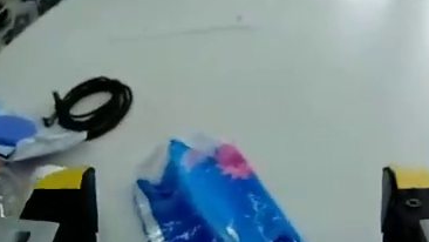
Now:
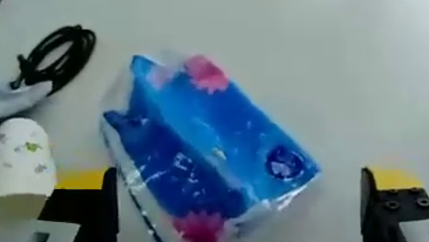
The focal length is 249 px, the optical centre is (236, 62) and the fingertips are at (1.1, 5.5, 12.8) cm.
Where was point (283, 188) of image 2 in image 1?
out of view
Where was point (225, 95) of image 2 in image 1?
[246, 183]
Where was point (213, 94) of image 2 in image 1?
[236, 180]
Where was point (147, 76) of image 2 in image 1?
[181, 158]
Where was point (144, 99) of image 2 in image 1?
[176, 176]
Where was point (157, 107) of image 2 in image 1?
[186, 185]
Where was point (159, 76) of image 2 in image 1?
[191, 159]
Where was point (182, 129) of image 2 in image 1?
[205, 208]
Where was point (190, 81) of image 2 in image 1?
[217, 166]
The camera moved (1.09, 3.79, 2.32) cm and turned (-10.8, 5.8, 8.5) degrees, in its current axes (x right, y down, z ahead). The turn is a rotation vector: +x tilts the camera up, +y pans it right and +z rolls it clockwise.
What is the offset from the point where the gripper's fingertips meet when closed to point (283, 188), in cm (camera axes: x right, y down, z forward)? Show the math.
Same point in image 1: out of view, so can't triangulate
Depth by eye: about 10.7 cm
Right of the camera: about 2.2 cm
Down from the camera: about 6.1 cm
Offset = (right, down, depth) - fingertips = (2.2, 6.1, 10.7) - (1.1, 5.5, 12.8) = (1.1, 0.6, -2.1) cm
Between the fingers? yes
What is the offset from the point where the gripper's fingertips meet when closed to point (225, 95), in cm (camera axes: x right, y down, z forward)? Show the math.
Same point in image 1: (246, 183)
Lens distortion: too large to triangulate
Depth by eye: about 16.2 cm
Right of the camera = (x - centre x) * depth / focal length = (225 - 236) * 16.2 / 249 = -0.7 cm
Down from the camera = (y - centre y) * depth / focal length = (95 - 62) * 16.2 / 249 = 2.1 cm
Offset = (right, down, depth) - fingertips = (-0.7, 2.1, 16.2) - (1.1, 5.5, 12.8) = (-1.8, -3.4, 3.4) cm
Between the fingers? no
